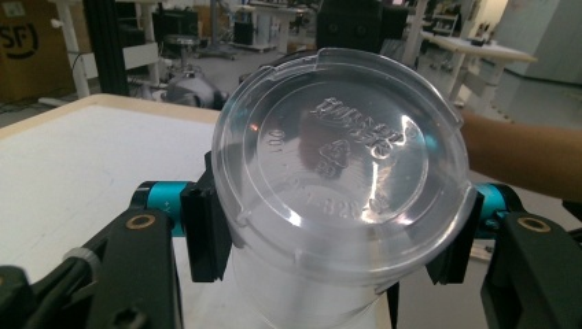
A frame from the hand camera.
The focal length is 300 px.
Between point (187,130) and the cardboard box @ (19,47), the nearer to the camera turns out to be point (187,130).
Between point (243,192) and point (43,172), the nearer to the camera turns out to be point (243,192).
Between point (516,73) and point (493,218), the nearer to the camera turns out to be point (493,218).
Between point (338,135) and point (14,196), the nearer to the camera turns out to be point (338,135).
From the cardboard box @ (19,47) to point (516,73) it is 5907 millimetres.
